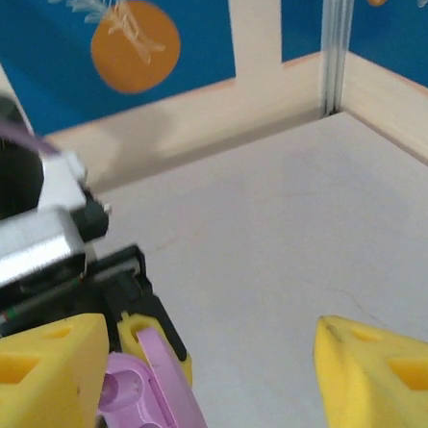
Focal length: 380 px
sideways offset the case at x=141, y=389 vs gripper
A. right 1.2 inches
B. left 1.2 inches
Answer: B.
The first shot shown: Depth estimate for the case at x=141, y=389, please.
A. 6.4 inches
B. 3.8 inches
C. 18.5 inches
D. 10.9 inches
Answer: A.
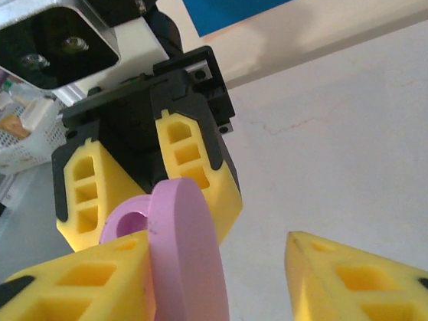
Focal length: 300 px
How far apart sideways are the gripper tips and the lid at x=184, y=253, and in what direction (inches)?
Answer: left 0.4 inches
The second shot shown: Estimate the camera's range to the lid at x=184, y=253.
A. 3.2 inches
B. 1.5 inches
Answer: A.
